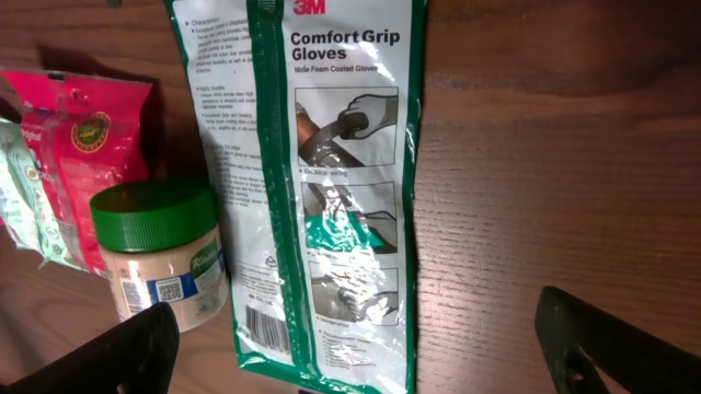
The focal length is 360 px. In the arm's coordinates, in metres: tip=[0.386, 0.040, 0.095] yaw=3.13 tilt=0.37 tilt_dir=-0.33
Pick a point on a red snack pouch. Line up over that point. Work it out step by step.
Red snack pouch: at (81, 129)
Spot straight below the gripper: (416, 203)
Offset right in the image ≈ -0.209 m
Offset up in the image ≈ 0.033 m
Image right, in the arm's axes = (cos(yaw), sin(yaw)) = (cos(3.13), sin(3.13)) = (-1.000, 0.012)
Image up, in the arm's axes = (-sin(yaw), cos(yaw)) = (-0.012, -1.000)
Move = offset right * image right + offset up * image up = -0.209 * (-1.000, 0.012) + 0.033 * (-0.012, -1.000) = (0.209, -0.036) m
New position = tip + move = (0.386, 0.040) + (0.209, -0.036) = (0.595, 0.004) m
Distance to move = sqrt(0.209^2 + (-0.036)^2) = 0.212 m
Lined up to begin with (within 0.02 m)? 0.212 >= 0.02, so no
